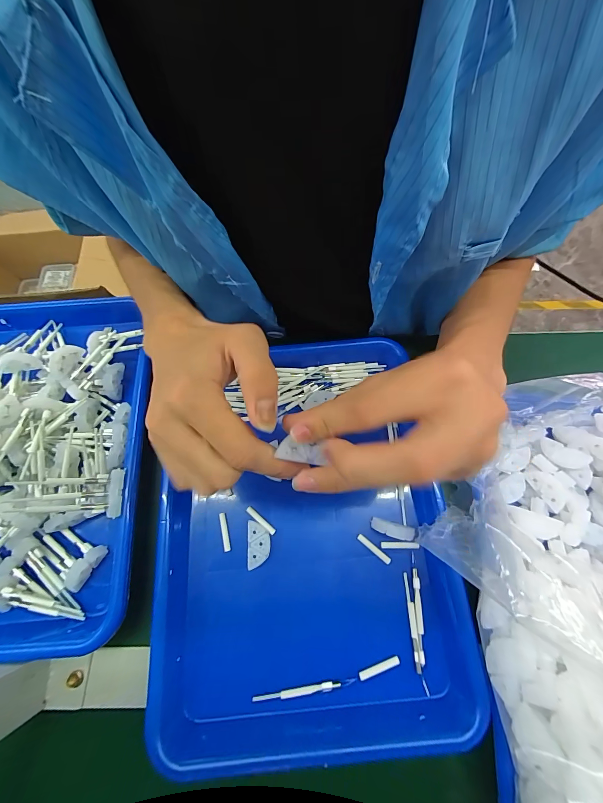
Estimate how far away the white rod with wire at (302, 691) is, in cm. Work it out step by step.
Edge pixels: (251, 701), (341, 684)
True size ~ 7.2 cm
Size in the image = sqrt((341 - 251)**2 + (701 - 684)**2) = 92 px
Focal length ~ 310 px
Distance = focal length * true size / size in the image = 310 * 7.2 / 92 = 24.3 cm
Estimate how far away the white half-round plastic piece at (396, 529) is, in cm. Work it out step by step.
Edge pixels: (370, 524), (416, 536)
True size ~ 4.2 cm
Size in the image = sqrt((416 - 370)**2 + (536 - 524)**2) = 48 px
Distance = focal length * true size / size in the image = 310 * 4.2 / 48 = 27.1 cm
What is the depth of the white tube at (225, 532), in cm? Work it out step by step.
Edge pixels: (222, 512), (227, 552)
True size ~ 3.7 cm
Size in the image = sqrt((227 - 222)**2 + (552 - 512)**2) = 40 px
Distance = focal length * true size / size in the image = 310 * 3.7 / 40 = 28.7 cm
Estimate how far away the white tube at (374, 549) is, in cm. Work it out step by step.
Edge pixels: (357, 535), (390, 563)
True size ~ 3.9 cm
Size in the image = sqrt((390 - 357)**2 + (563 - 535)**2) = 43 px
Distance = focal length * true size / size in the image = 310 * 3.9 / 43 = 28.1 cm
